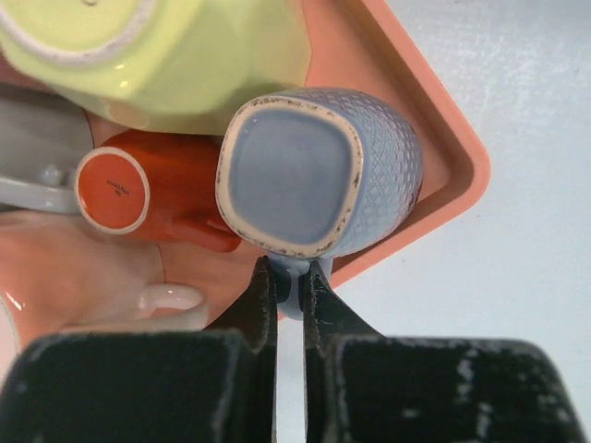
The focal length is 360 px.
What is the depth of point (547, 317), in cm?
20.0
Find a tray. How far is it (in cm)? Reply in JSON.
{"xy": [364, 51], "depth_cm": 17.6}
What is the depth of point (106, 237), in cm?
18.7
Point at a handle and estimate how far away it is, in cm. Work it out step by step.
Position in the image: (198, 230)
Edges: (175, 221), (240, 242)
Span in pixels = sqrt((240 - 175)**2 + (242 - 221)**2) = 68 px
Actual span ~ 3.5 cm
Distance from the camera = focal length * actual span / span in pixels = 360 * 3.5 / 68 = 18.5 cm
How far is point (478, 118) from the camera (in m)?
0.18
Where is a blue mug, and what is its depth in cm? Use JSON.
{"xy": [320, 163], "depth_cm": 10.4}
